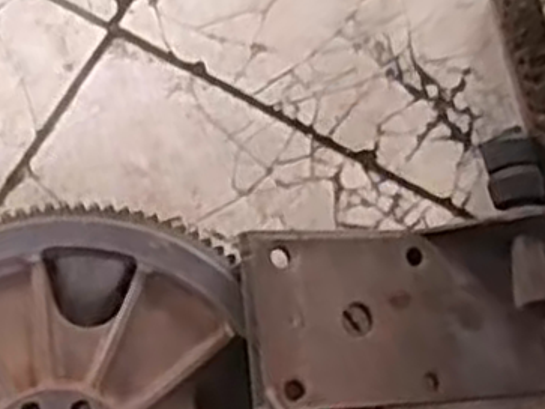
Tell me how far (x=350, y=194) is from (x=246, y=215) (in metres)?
0.070

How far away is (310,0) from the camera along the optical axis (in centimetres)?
75.1

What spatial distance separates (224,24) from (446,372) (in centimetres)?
28.1

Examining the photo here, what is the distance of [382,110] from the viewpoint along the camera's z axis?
724 millimetres

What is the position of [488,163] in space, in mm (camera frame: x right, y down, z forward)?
(139, -27, 693)

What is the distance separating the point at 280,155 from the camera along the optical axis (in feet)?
2.363

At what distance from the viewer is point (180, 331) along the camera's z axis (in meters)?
0.655

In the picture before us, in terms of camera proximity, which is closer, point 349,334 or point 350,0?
point 349,334

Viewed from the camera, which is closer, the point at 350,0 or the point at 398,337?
the point at 398,337

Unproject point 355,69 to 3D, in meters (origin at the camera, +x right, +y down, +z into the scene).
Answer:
(0.056, -0.091, 0.733)

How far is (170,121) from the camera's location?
73.1 cm

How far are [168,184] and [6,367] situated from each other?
15.8 cm

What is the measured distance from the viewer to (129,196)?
71.7 centimetres

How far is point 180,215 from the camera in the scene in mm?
712

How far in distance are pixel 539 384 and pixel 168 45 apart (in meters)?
0.333

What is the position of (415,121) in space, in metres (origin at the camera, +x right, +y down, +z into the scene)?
(0.095, -0.056, 0.723)

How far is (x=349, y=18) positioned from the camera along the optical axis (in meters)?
0.745

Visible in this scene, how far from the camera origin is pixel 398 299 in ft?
2.150

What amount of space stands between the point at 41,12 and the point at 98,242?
0.620 feet

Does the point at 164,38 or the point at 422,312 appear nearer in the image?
the point at 422,312
